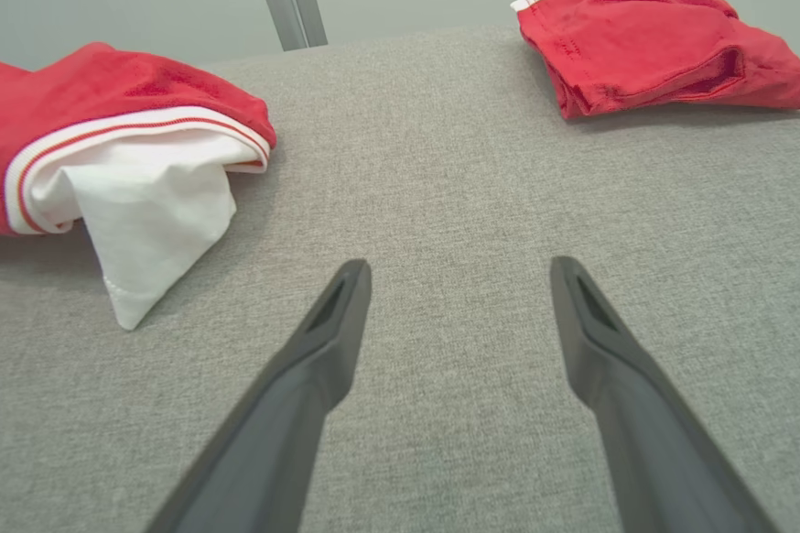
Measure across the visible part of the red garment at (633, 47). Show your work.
True span ≈ 14.2 cm
Opposite edges: (537, 51), (782, 41)
Span in pixels = sqrt((782 - 537)^2 + (51 - 41)^2) = 245 px
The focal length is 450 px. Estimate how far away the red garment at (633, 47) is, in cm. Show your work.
Distance = focal length * true span / span in pixels = 450 * 14.2 / 245 = 26.1 cm
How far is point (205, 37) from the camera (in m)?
0.701
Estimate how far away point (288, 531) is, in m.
0.064
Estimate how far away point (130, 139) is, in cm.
18.7
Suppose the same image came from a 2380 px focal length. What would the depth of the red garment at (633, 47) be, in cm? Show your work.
Distance = focal length * true span / span in pixels = 2380 * 14.2 / 245 = 137.9 cm
